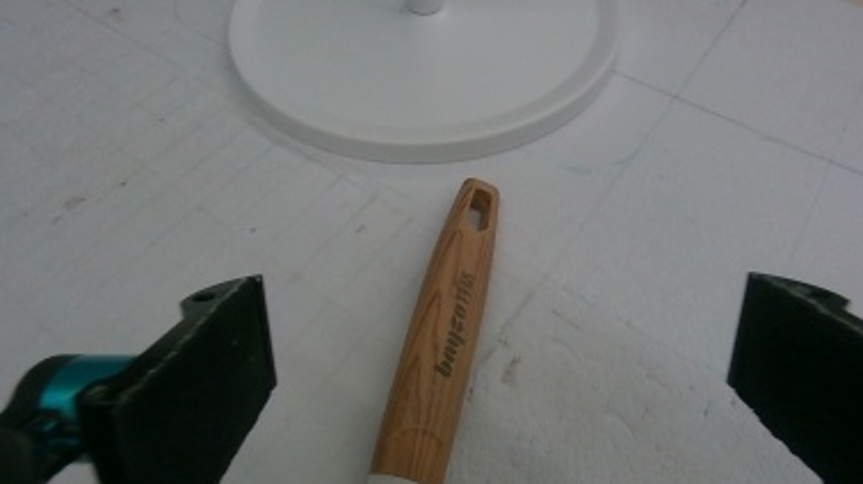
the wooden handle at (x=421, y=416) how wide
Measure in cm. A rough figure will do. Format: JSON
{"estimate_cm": 2}
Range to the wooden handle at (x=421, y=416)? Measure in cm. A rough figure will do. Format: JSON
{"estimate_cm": 14}
